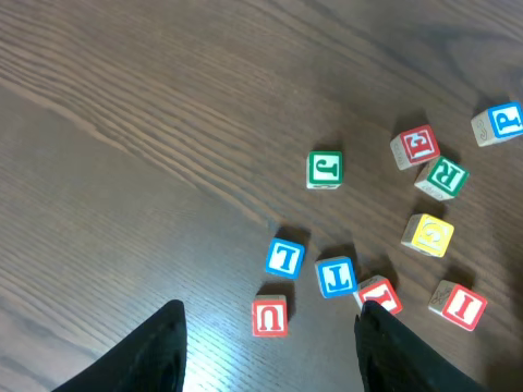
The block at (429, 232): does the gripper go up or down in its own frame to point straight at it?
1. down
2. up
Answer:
1
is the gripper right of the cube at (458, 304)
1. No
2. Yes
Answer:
1
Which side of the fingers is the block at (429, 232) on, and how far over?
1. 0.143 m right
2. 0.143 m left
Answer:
1
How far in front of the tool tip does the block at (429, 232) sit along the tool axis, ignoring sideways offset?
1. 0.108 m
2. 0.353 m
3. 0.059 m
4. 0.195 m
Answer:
4
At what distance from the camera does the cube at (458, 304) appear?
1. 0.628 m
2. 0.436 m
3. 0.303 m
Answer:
3
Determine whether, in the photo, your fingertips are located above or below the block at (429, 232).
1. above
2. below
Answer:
2
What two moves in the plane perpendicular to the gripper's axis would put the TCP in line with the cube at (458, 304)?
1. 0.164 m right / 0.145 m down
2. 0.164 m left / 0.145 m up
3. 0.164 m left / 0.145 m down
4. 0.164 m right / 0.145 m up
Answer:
1
